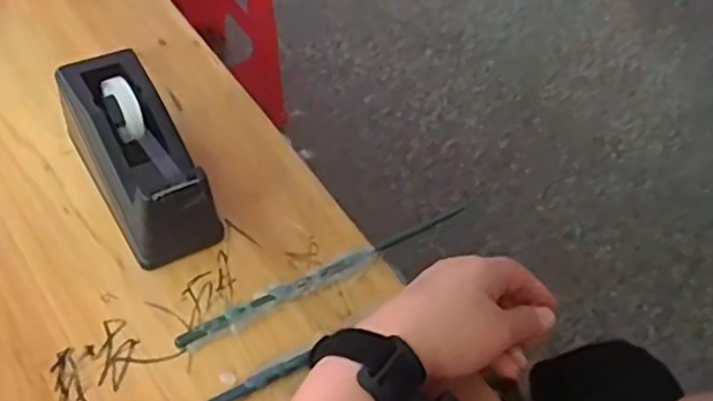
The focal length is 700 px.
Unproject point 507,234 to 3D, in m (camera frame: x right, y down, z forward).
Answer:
(0.322, 0.073, 1.493)

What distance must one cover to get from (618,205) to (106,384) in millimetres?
1385

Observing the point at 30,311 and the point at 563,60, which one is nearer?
the point at 30,311

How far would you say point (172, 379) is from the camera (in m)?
0.422

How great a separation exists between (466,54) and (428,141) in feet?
1.177

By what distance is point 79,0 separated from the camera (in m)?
0.653

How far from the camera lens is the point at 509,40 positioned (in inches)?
72.77

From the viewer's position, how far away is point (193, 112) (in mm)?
574

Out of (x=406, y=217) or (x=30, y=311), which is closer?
(x=30, y=311)

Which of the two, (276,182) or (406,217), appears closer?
(276,182)

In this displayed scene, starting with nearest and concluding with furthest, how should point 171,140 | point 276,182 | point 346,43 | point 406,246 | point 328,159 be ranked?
point 171,140, point 276,182, point 406,246, point 328,159, point 346,43

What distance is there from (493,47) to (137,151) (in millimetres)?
1547

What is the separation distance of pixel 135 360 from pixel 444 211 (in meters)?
1.178

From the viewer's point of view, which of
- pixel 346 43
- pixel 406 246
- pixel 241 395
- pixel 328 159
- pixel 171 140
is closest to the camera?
pixel 241 395

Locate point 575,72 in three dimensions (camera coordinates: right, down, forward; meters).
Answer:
(0.595, -0.350, 1.903)

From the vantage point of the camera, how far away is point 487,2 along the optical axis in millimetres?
1962

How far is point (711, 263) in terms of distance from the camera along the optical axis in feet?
5.048

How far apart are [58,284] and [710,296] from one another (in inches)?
54.97

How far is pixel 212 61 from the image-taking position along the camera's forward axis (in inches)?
24.52

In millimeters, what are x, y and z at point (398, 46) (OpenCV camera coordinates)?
(111, -407, 1845)

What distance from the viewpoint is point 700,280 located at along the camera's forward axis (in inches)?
59.31

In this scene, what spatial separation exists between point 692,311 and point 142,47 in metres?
1.235

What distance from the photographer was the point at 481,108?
5.580 feet
